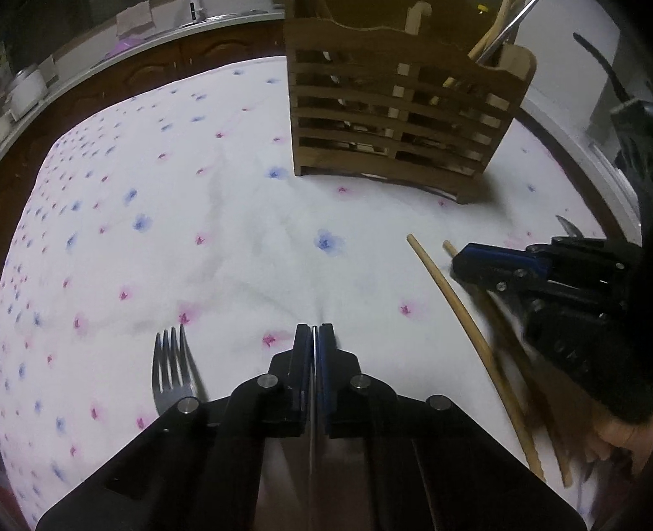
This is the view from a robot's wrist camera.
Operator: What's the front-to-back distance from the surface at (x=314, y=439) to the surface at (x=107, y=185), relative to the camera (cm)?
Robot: That's about 7.0 cm.
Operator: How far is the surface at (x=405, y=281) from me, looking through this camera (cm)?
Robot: About 14.7 cm from the camera.
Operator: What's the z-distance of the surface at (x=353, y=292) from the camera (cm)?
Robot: Maybe 14.0 cm.
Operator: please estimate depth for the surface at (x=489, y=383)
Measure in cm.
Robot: That's 11.8 cm.
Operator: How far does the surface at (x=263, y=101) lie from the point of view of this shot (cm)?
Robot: 24.4 cm.
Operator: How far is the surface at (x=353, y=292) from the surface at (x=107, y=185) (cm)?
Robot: I get 24.0 cm.
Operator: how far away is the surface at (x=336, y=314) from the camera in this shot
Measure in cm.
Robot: The depth is 13.4 cm.
